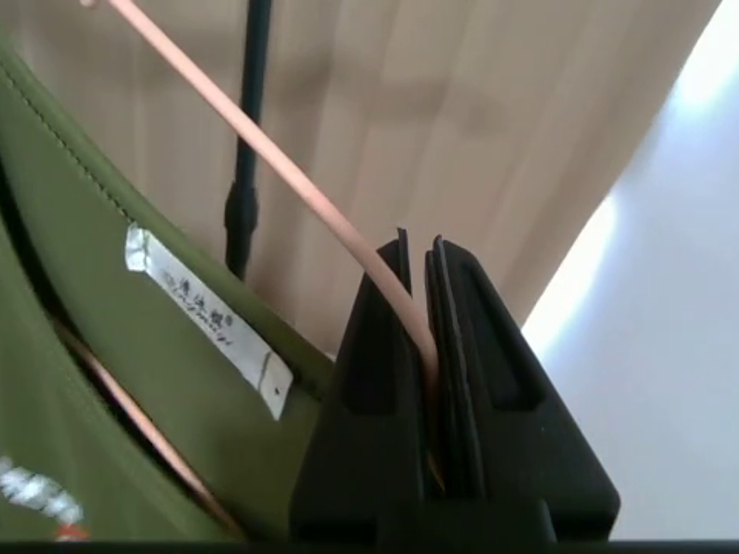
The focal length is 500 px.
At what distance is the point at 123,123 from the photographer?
2.246ft

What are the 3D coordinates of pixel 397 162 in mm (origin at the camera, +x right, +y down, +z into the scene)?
(52, -202, 883)

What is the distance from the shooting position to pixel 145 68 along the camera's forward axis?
64.0 centimetres

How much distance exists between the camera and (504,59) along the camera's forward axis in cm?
77.9

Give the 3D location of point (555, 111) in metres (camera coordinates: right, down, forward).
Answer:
(0.311, -0.276, 0.824)

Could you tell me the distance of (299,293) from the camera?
1.03 meters

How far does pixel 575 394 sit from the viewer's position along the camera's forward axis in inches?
40.04

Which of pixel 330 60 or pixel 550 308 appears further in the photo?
pixel 550 308

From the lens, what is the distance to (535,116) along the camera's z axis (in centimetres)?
83.0

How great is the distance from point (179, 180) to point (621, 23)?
70.3cm

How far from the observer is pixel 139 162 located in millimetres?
732

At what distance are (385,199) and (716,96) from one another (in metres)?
0.55

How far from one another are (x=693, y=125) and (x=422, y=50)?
43.8 cm

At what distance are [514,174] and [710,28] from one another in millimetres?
353

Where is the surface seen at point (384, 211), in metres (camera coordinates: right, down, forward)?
(0.030, -0.124, 0.955)

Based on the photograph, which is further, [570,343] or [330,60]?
[570,343]

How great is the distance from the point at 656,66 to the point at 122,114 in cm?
79.3

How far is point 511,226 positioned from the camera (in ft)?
3.23

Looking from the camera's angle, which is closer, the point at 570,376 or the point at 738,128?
the point at 738,128

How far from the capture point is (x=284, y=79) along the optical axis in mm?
711

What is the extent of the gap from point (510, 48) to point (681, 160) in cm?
32.8
